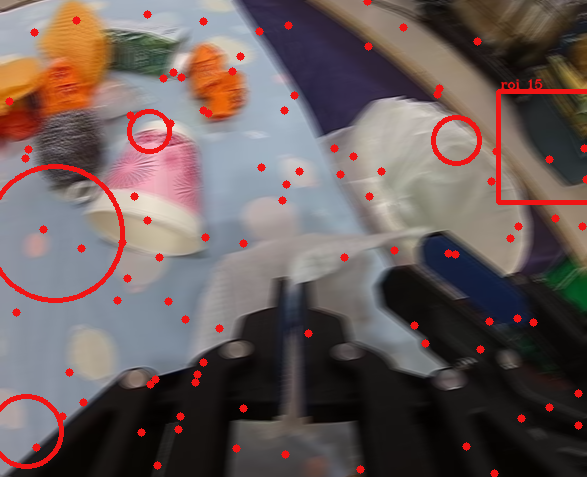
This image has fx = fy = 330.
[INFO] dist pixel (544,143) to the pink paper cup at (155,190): 57.7 centimeters
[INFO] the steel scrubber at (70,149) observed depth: 18.6 centimeters
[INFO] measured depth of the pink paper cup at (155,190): 19.3 centimeters
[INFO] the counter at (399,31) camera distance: 47.3 centimeters
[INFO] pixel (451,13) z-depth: 50.8 centimeters
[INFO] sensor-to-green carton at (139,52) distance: 26.2 centimeters
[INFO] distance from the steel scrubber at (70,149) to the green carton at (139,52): 14.6 centimeters
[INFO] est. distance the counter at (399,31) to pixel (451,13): 18.4 centimeters
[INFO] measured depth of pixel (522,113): 47.1 centimeters
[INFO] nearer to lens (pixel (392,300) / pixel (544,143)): pixel (392,300)
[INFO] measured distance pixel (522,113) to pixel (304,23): 48.6 centimeters
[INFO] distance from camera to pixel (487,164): 38.7 centimeters
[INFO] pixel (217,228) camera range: 25.1 centimeters
